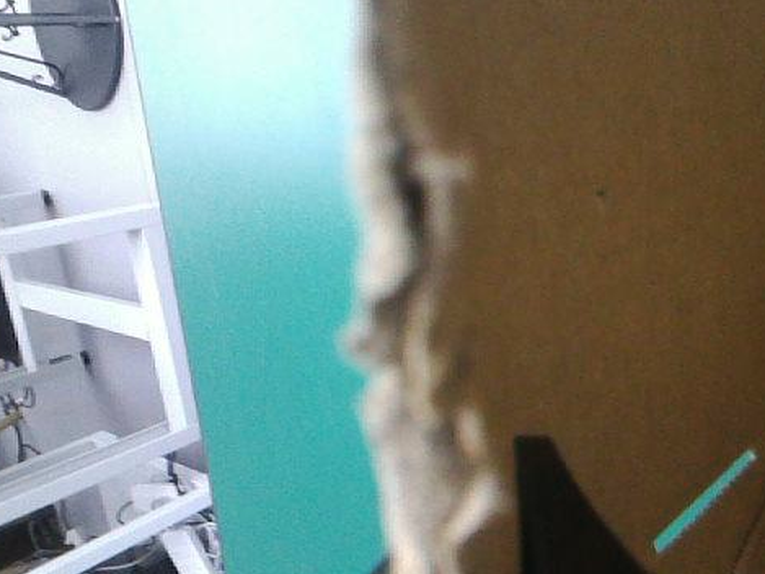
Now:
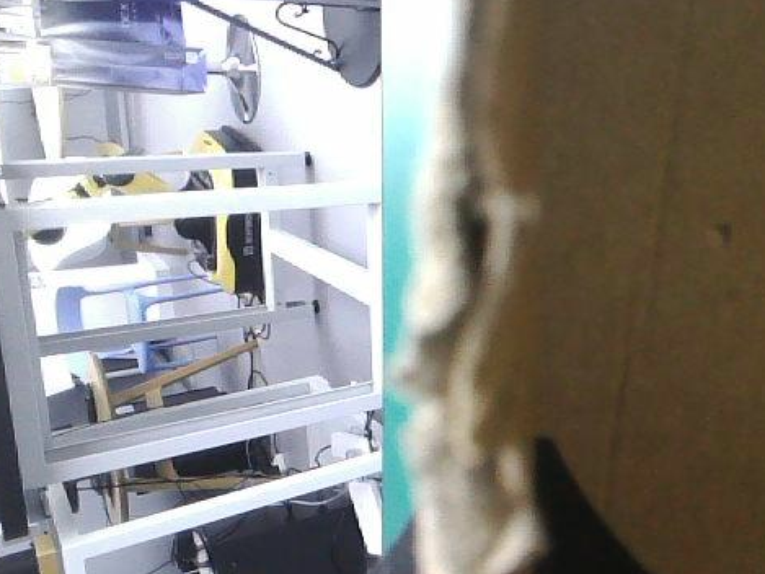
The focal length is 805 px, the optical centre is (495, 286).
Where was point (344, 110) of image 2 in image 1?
[79, 137]
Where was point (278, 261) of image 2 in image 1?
[31, 315]
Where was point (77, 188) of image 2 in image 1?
out of view
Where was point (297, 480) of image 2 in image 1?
[101, 543]
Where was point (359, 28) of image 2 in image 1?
[83, 46]
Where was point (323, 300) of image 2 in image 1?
[93, 349]
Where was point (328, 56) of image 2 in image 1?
[51, 81]
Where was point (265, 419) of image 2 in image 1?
[48, 486]
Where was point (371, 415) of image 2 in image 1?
[171, 458]
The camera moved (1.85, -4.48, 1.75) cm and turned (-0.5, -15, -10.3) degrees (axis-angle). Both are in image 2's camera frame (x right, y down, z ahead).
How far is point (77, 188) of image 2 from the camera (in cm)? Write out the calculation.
Match in image 1: out of view, so can't triangulate
Depth by eye ≈ 268.5 cm
